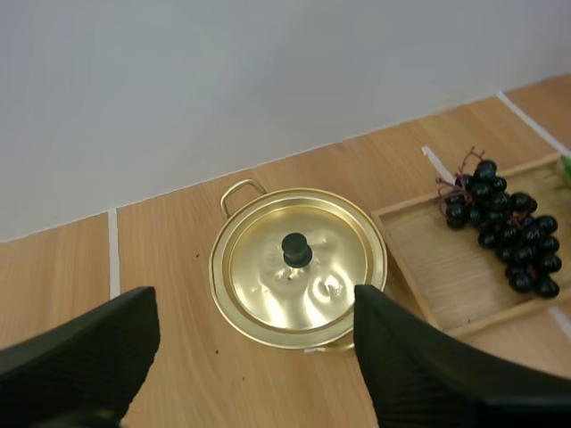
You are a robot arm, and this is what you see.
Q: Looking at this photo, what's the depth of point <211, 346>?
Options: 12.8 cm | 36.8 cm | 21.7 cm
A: 36.8 cm
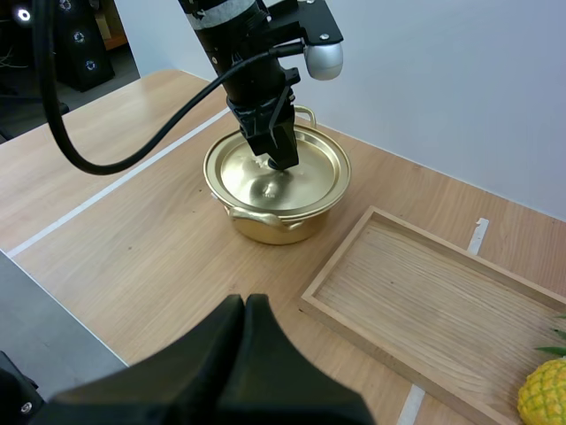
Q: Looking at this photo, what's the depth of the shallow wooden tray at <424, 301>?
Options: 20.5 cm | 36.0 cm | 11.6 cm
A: 36.0 cm
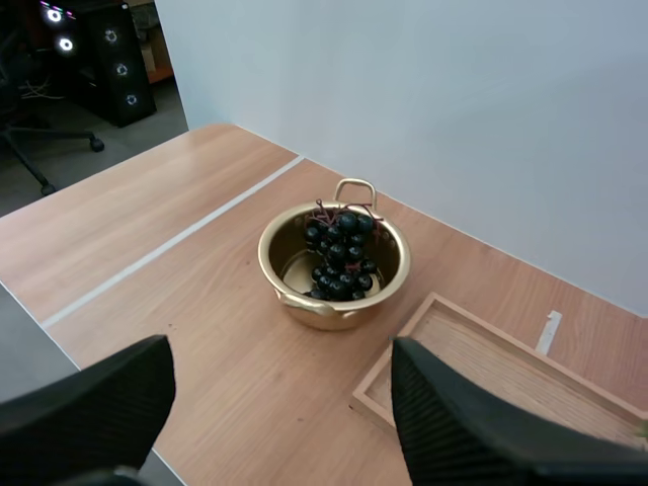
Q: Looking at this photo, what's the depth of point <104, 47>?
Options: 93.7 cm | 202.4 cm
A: 202.4 cm
